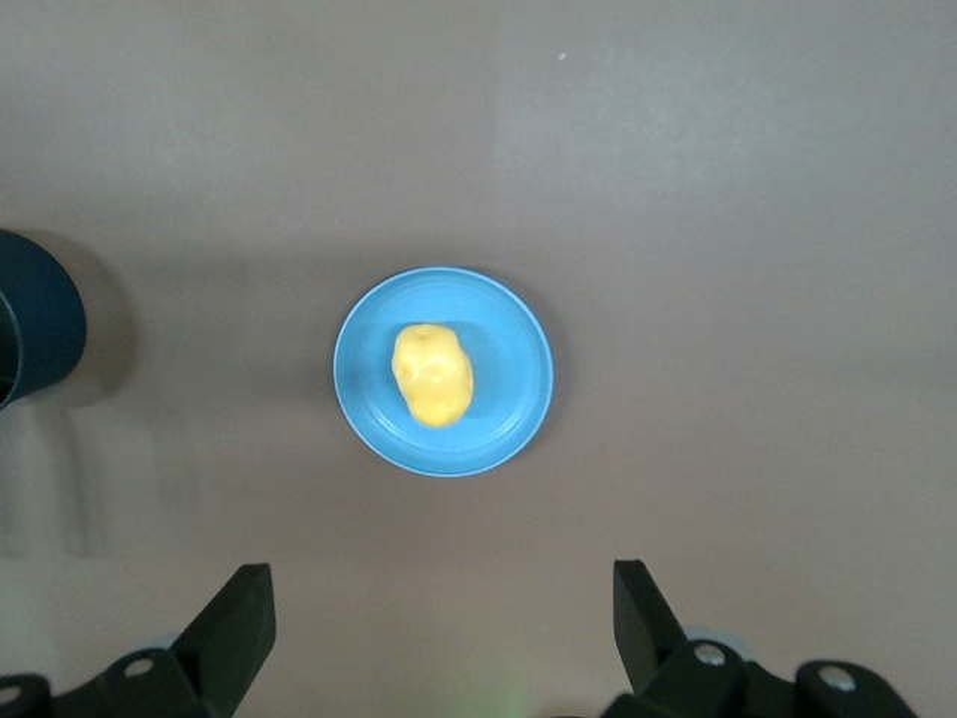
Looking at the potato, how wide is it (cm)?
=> 6.3 cm
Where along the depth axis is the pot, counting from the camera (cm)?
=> 49.3 cm
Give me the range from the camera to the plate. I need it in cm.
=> 53.5 cm
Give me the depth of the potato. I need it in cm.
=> 48.0 cm
